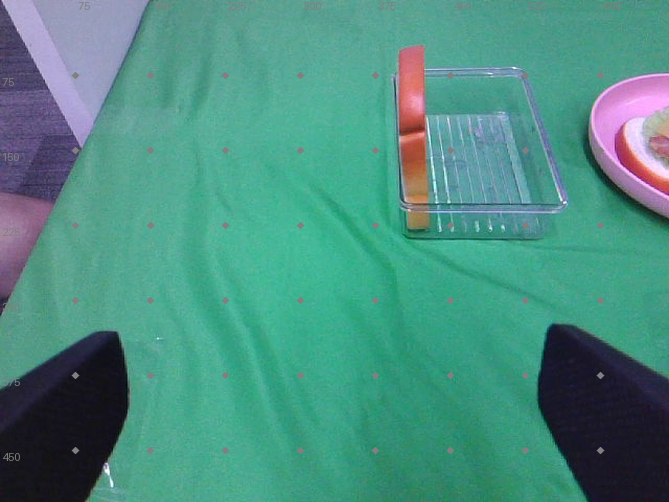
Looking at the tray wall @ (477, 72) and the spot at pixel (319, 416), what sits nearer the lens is the spot at pixel (319, 416).
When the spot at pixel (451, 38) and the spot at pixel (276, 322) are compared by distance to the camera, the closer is the spot at pixel (276, 322).
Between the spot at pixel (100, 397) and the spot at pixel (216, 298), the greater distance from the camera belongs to the spot at pixel (216, 298).
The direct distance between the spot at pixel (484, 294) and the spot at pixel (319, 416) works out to 16 centimetres.
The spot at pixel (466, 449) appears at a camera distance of 34 centimetres.
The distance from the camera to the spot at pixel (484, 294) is 42 centimetres.
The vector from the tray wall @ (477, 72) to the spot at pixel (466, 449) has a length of 37 centimetres.
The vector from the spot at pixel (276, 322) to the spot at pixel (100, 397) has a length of 30 centimetres.
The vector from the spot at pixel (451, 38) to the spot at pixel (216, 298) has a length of 45 centimetres.
